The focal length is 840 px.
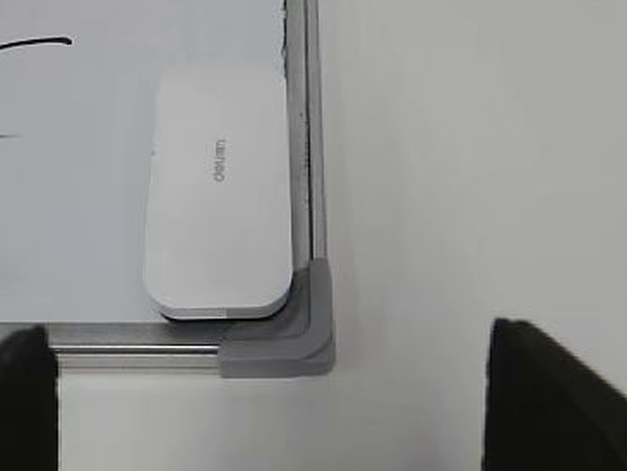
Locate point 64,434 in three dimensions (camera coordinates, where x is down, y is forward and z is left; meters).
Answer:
(0.078, 0.332, 0.099)

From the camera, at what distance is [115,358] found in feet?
1.122

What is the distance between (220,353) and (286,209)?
70 mm

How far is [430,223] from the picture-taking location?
0.390m

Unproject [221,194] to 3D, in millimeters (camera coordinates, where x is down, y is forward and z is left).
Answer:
(-18, 372, 41)

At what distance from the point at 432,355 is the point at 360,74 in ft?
0.522

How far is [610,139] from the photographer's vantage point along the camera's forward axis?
41.9 cm

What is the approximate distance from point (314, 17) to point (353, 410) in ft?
0.725

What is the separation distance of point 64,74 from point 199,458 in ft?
0.699

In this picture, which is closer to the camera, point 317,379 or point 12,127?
point 317,379

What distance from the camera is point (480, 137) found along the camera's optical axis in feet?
1.371

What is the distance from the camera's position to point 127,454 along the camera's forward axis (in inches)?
12.95

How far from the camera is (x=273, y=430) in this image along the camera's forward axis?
33.6cm

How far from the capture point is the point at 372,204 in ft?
1.296

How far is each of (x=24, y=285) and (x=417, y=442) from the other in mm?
178

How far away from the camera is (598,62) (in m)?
0.447

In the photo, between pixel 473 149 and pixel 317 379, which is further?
pixel 473 149

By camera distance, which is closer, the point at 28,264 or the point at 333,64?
the point at 28,264

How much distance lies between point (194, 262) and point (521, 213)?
0.509ft

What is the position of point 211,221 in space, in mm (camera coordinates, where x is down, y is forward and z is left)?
(-6, 362, 44)

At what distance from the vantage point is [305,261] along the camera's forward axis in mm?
365
